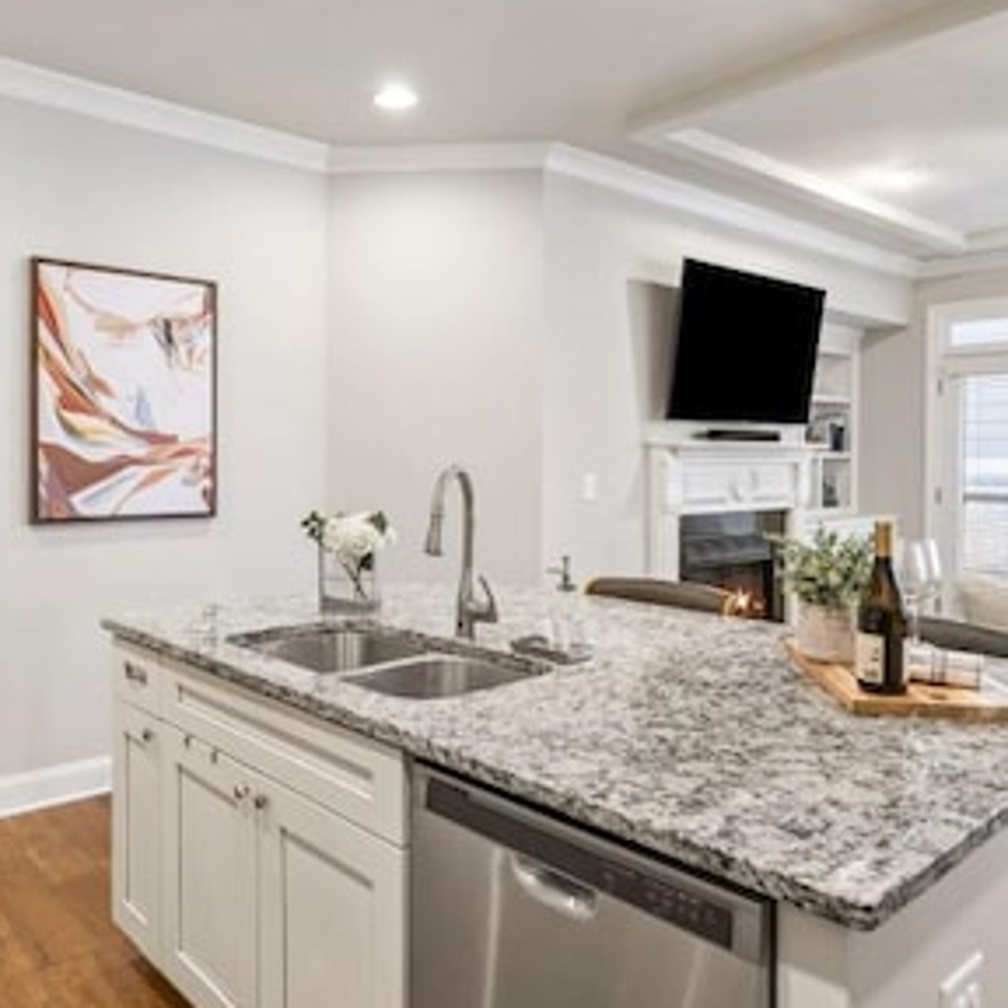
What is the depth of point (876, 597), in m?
1.658
